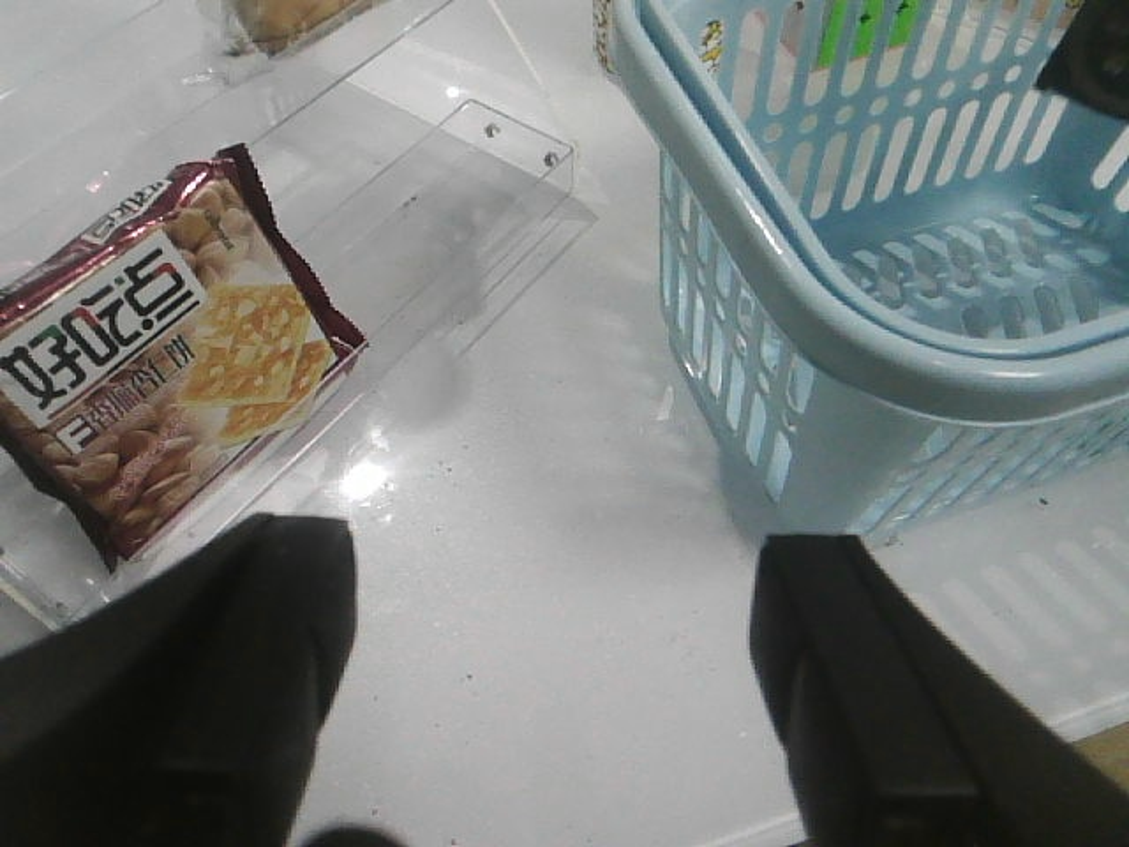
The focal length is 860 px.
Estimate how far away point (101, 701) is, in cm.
7.0
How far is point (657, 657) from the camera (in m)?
0.360
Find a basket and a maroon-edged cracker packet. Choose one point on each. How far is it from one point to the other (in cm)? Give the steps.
Basket: at (895, 221), depth ≈ 48.6 cm
Maroon-edged cracker packet: at (179, 336), depth ≈ 34.8 cm
Difference in the image plane ≈ 34.6 cm
Depth difference = 48.6 - 34.8 = 13.8 cm
Distance = √(difference in the image plane² + depth difference²) = √(34.6² + 13.8²) = 37.3 cm
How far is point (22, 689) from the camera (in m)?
0.070
